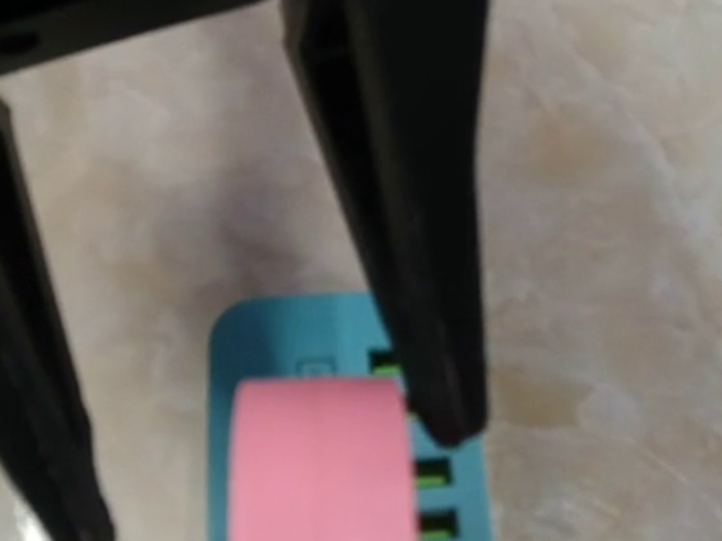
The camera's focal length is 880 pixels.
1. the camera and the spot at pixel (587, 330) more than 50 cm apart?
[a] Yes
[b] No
b
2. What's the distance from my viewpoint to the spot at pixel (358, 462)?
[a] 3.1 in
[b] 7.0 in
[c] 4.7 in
a
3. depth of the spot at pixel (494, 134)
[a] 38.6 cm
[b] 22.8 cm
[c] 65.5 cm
b
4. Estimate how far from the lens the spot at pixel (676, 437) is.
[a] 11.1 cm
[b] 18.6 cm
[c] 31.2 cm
b
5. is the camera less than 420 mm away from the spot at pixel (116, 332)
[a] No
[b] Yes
b
